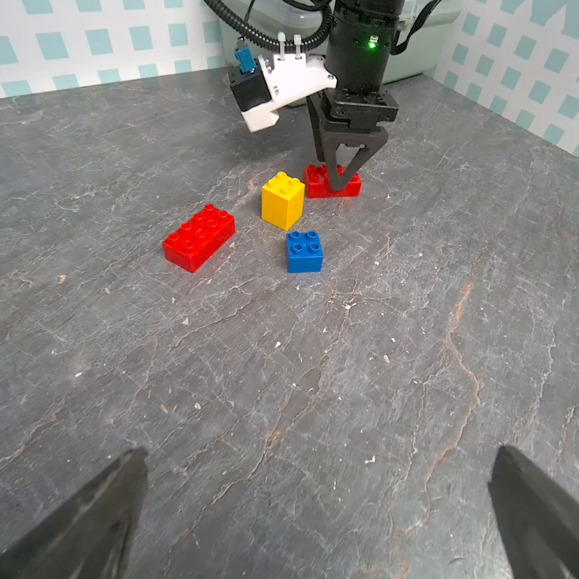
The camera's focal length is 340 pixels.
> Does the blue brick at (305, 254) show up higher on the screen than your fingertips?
Yes.
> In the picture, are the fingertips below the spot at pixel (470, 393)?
Yes.
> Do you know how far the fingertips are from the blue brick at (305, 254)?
I estimate 23.1 centimeters.
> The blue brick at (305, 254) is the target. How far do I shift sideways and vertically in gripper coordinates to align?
The gripper should go 1.0 centimeters left and 3.7 centimeters down.
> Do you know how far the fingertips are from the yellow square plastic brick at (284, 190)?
I estimate 27.2 centimeters.
